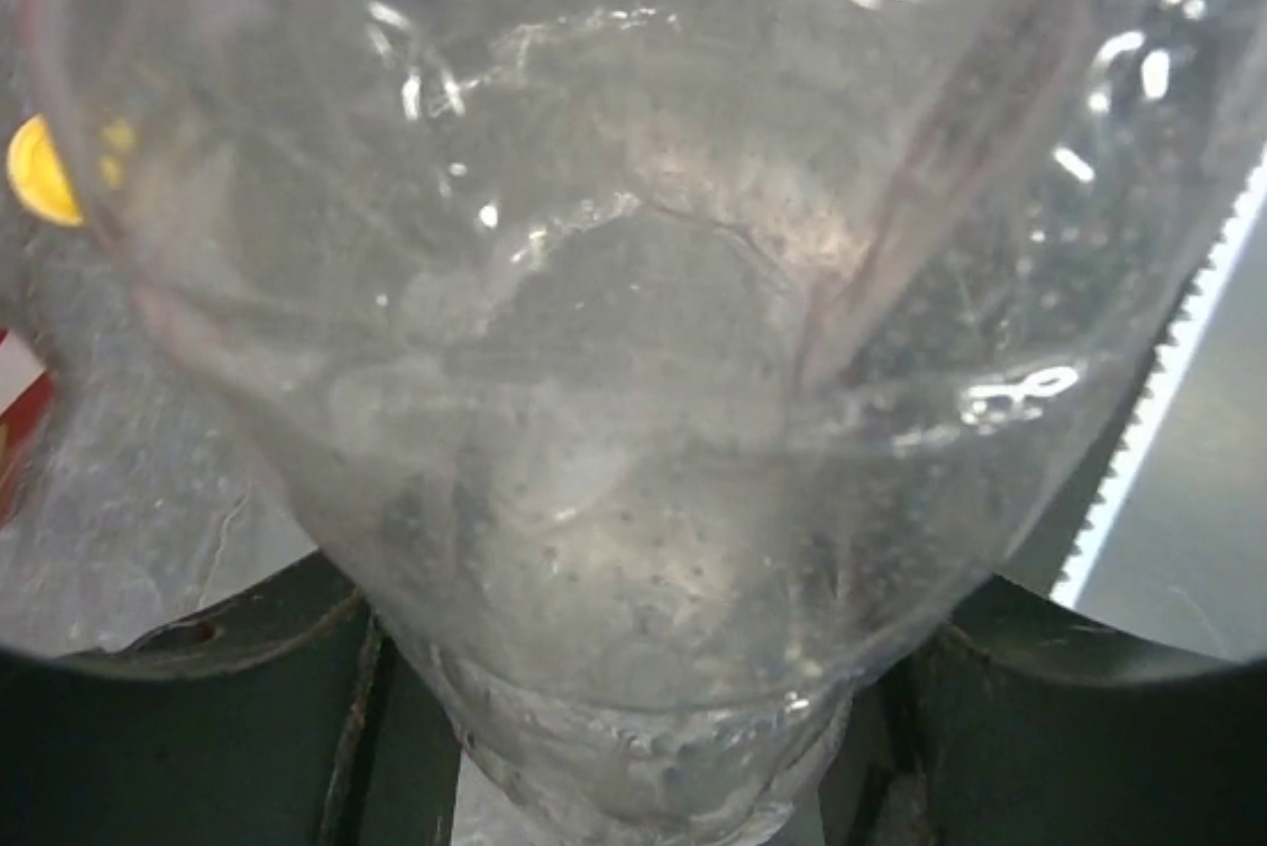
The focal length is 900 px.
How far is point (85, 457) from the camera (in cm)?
25.6
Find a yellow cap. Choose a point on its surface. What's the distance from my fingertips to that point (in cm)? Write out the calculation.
Where the fingertips would meet: at (640, 467), depth ≈ 14.9 cm
Yellow cap: at (35, 173), depth ≈ 23.5 cm
Forward = object depth − fingertip depth = 23.5 − 14.9 = 8.6 cm
Right of the fingertips ≈ -16.1 cm
Down from the fingertips ≈ -6.6 cm
Straight-line distance = √(forward² + right² + down²) = √(8.6² + (-16.1)² + (-6.6)²) = 19.4 cm
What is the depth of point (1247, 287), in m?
0.34
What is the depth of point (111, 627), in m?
0.26
